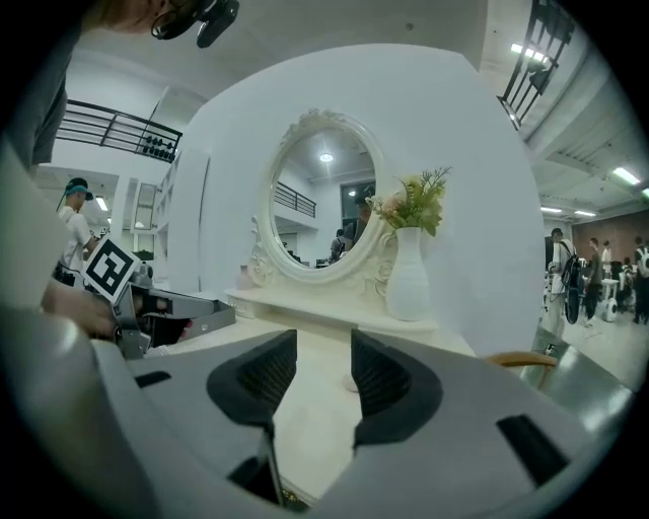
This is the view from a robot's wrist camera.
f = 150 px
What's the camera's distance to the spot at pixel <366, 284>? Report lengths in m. The camera is 0.443 meters from the spot at pixel <366, 284>.
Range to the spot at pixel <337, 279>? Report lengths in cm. About 48.0 centimeters.
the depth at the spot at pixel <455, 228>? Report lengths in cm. About 34.3 centimeters from the camera.
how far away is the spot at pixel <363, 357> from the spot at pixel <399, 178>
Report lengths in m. Straight line: 0.479 meters.
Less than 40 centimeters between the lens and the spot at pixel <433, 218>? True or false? True.
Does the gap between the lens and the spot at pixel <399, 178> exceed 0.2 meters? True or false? True.
